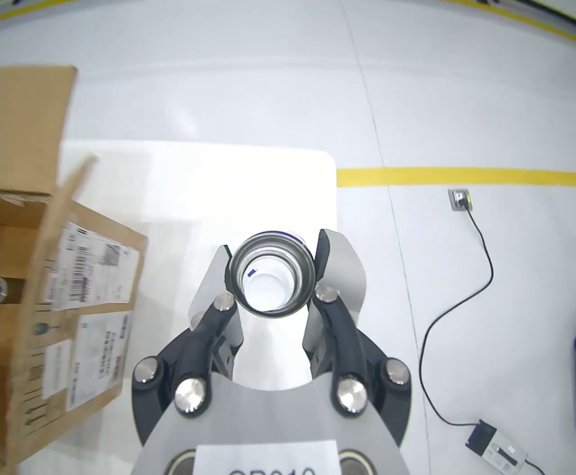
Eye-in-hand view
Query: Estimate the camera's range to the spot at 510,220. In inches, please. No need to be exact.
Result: 40in
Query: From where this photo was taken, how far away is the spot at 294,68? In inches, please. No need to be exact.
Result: 46in
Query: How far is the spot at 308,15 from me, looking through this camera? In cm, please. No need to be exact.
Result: 126cm
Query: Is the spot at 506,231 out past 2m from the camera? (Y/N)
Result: N
